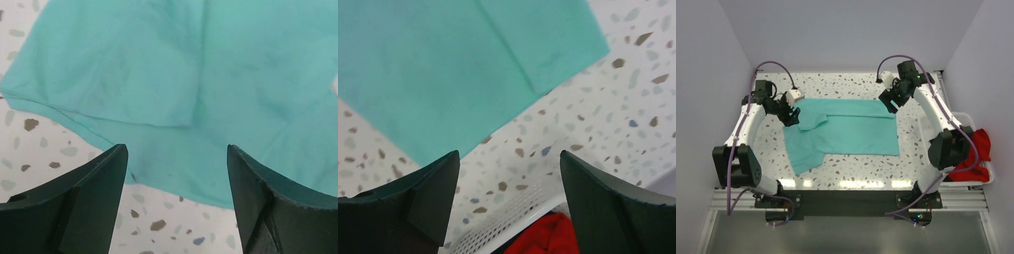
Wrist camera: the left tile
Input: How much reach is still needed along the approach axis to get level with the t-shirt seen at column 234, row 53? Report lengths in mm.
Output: 157 millimeters
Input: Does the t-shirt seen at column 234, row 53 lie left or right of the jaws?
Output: Right
